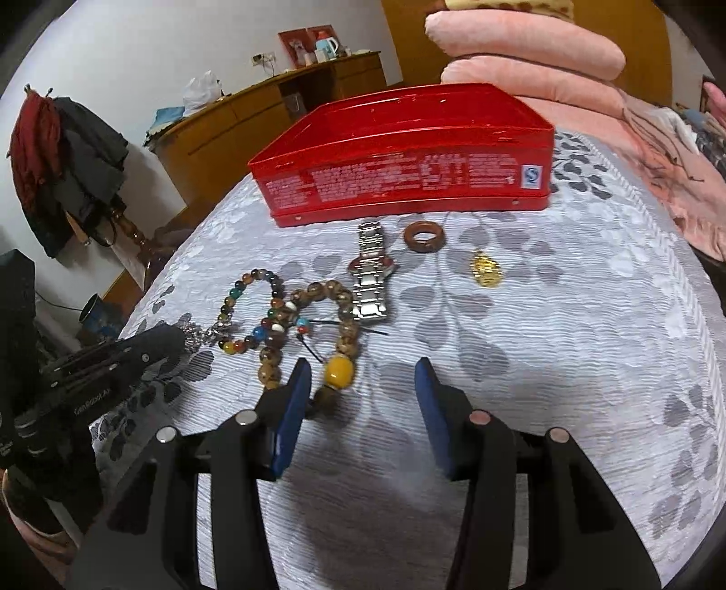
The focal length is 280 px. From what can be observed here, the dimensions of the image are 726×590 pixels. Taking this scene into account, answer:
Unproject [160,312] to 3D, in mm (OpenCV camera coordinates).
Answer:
(-197, 14, 218)

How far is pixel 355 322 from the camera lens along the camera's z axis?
0.483 ft

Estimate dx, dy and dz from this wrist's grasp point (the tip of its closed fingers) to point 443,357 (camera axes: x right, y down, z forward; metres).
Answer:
(0.038, -0.007, 0.001)

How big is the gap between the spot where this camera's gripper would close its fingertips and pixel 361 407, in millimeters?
16

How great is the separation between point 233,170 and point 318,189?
1527 millimetres

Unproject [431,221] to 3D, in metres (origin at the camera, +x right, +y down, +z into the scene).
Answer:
(0.048, -0.054, 0.188)

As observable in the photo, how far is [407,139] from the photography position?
0.163 meters

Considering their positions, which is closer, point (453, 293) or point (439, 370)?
point (439, 370)

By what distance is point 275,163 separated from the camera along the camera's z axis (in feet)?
0.634

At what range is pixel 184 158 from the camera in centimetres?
113.9

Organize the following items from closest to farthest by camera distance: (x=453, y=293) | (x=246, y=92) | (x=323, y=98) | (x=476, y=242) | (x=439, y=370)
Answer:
1. (x=439, y=370)
2. (x=453, y=293)
3. (x=476, y=242)
4. (x=246, y=92)
5. (x=323, y=98)

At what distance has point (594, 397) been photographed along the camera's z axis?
92mm

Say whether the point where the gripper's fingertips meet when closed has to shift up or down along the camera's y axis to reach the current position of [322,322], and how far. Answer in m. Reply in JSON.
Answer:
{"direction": "up", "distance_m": 0.022}

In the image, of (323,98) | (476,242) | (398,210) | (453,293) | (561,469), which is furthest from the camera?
(323,98)

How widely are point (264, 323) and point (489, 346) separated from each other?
0.428ft

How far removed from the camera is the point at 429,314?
14.9cm

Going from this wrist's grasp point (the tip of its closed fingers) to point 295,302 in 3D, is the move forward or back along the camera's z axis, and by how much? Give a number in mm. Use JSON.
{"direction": "forward", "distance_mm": 42}

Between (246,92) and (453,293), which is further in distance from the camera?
(246,92)

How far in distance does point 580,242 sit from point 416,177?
0.424ft

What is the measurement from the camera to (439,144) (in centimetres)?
16.2

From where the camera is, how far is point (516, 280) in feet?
0.482

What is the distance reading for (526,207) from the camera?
0.596 ft

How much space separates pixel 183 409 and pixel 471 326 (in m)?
0.183

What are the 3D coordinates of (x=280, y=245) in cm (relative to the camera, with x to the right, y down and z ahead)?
(-7.1, -4.5, 22.9)

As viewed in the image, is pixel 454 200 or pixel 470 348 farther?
pixel 454 200

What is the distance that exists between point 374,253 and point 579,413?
15.2 cm

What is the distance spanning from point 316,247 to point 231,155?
1551 mm
